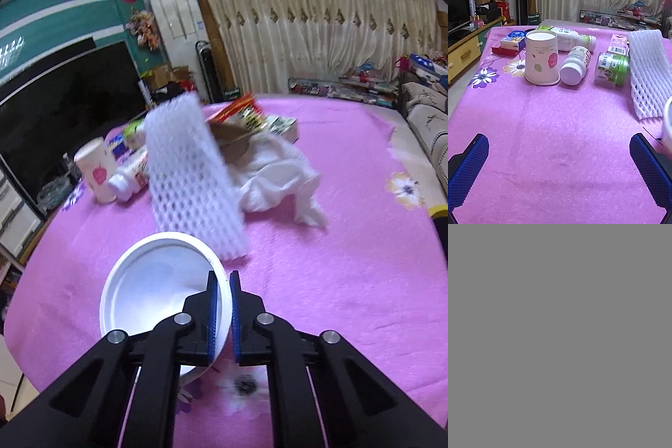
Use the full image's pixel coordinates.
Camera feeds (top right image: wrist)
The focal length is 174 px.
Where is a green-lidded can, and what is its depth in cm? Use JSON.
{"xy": [612, 69], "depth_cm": 29.5}
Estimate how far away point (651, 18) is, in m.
2.217
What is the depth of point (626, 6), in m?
2.439
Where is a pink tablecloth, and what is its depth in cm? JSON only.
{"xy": [553, 143], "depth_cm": 21.0}
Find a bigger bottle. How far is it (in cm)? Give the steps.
Pixel: (570, 38)
Opposite edges: (562, 51), (567, 28)
Apparent size = sqrt((567 - 562)^2 + (51 - 28)^2) = 24 px
True size ≈ 5.6 cm
Depth = focal length * true size / apparent size = 174 * 5.6 / 24 = 40.6 cm
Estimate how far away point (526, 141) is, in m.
0.210
